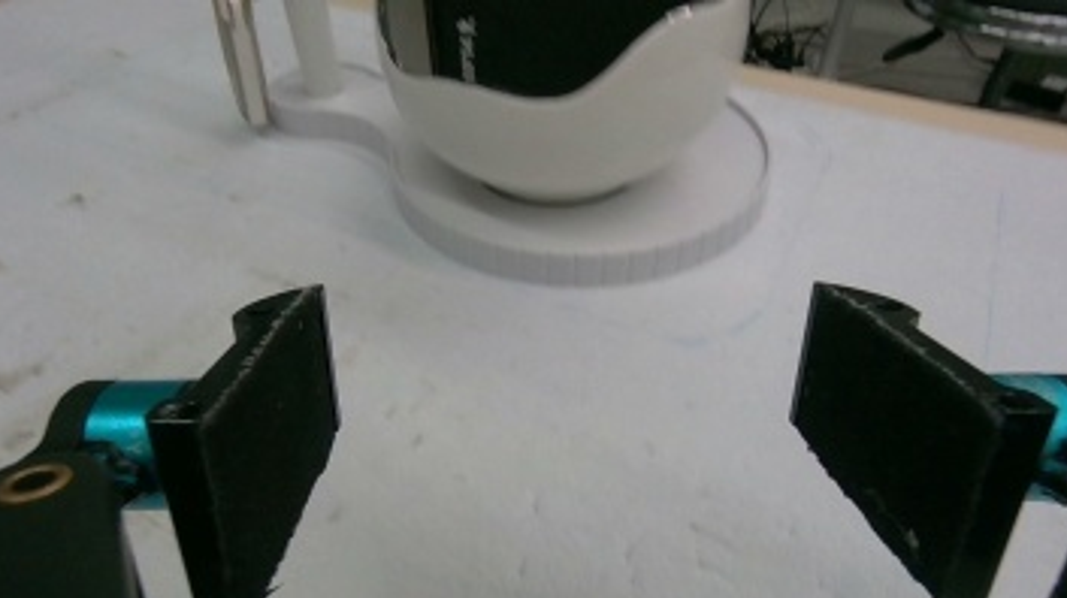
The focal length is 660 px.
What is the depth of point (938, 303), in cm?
23.5
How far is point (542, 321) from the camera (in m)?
0.23
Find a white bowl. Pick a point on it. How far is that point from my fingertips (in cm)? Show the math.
Where the fingertips would meet: at (564, 400), depth ≈ 11.2 cm
White bowl: at (554, 149), depth ≈ 22.0 cm
Ahead = object depth − fingertip depth = 22.0 − 11.2 = 10.8 cm
Right of the fingertips ≈ 0.5 cm
Down from the fingertips ≈ -7.8 cm
Straight-line distance = √(ahead² + right² + down²) = √(10.8² + 0.5² + (-7.8)²) = 13.3 cm
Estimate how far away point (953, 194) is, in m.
0.28
